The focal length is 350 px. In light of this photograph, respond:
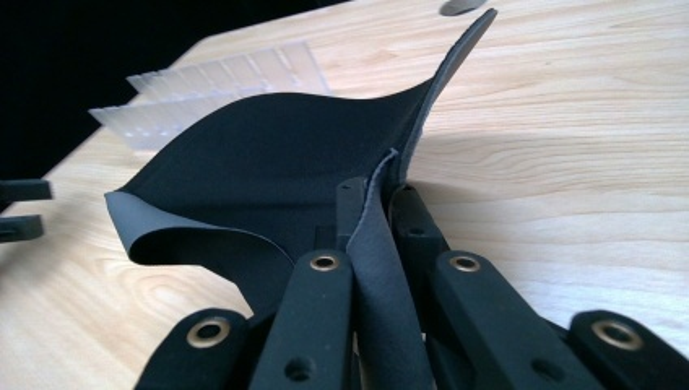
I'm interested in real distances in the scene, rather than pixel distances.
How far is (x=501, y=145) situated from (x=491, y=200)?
4.4 cm

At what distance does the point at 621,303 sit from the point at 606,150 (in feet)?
0.296

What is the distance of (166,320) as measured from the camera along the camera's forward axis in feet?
0.772

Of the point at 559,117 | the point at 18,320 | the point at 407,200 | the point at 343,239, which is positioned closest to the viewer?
the point at 343,239

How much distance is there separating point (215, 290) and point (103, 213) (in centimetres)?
22.9

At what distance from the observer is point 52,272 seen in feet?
1.105

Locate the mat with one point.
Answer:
(268, 163)

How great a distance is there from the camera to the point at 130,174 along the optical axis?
16.37 inches

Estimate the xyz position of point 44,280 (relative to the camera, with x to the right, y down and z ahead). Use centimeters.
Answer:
(-28.4, 8.1, 33.3)

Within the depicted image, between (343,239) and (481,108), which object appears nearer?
(343,239)

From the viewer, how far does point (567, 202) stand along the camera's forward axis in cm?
18.1

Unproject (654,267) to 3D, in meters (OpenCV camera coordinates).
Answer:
(0.132, 0.031, 0.149)

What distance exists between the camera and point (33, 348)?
27.2 cm

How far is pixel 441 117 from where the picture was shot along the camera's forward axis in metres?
0.260

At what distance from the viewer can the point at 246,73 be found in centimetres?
34.9

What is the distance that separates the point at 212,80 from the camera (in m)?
0.379

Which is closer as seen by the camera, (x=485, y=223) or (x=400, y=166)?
(x=400, y=166)

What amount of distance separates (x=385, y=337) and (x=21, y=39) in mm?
825
